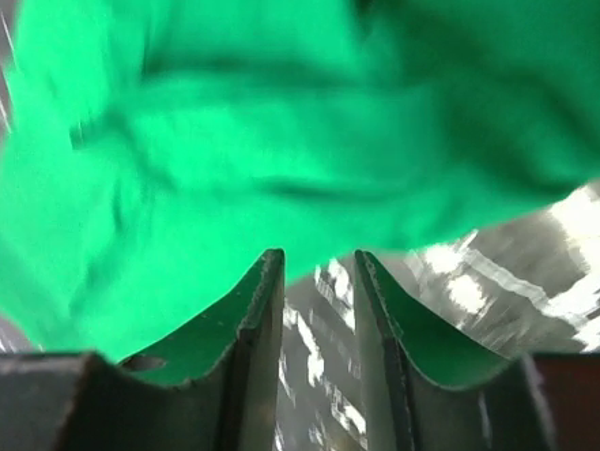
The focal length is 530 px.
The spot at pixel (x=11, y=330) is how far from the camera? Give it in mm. I'd say 665 mm.
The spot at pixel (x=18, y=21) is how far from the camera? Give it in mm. I'd say 279 mm.
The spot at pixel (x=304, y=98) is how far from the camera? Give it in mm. I'd say 189 mm.
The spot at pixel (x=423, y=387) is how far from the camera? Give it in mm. I'd say 57 mm.
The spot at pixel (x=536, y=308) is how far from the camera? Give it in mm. I'd say 196 mm.
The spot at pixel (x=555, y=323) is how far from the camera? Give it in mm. I'd say 194 mm.
